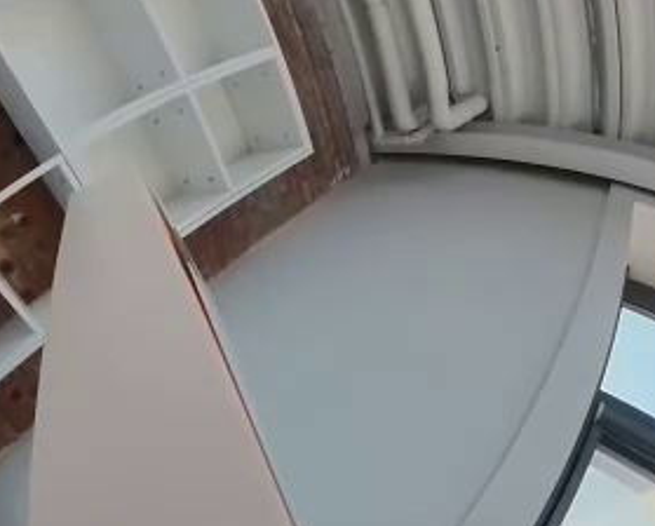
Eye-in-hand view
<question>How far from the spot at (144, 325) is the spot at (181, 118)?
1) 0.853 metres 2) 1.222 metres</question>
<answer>1</answer>
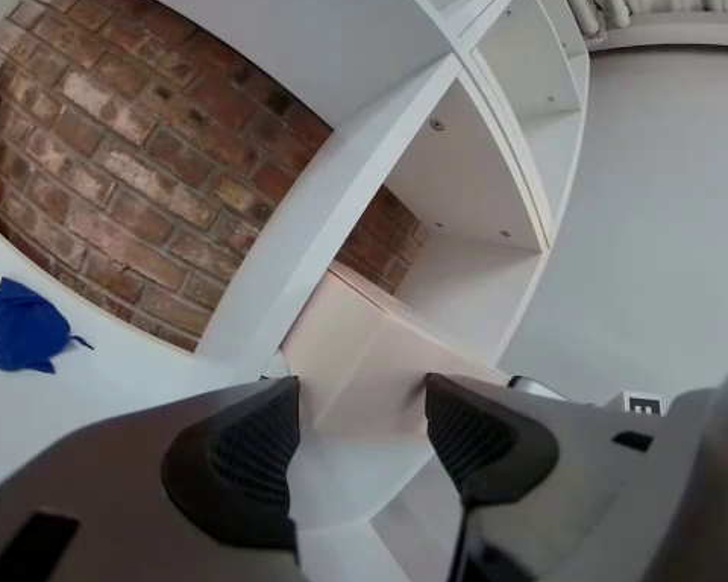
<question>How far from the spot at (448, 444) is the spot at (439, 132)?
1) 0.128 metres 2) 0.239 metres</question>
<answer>2</answer>
